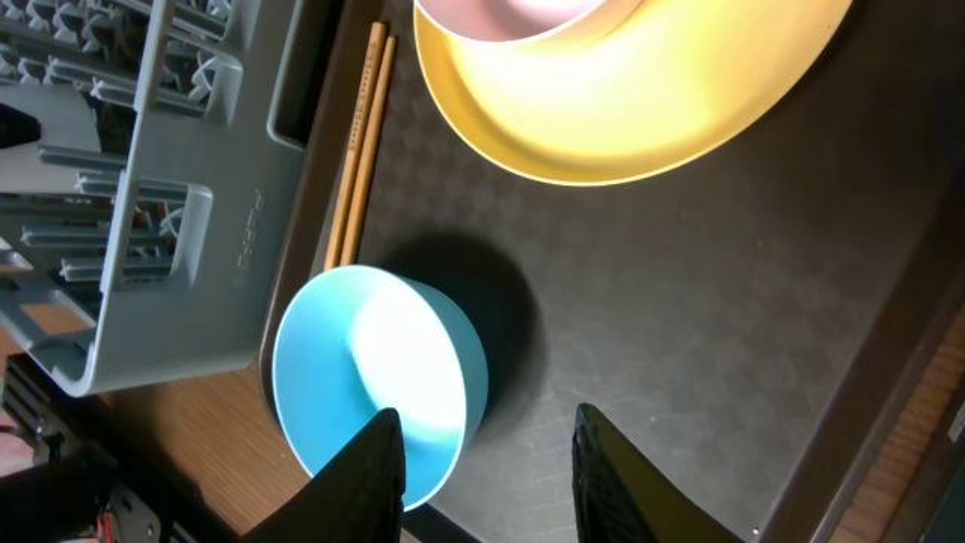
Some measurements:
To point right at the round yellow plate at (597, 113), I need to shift fifty-four millimetres to the right and forty-three millimetres up.
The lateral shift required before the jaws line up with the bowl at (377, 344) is fifty-nine millimetres to the left.
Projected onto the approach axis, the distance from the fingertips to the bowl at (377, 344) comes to one hundred sixty-eight millimetres.
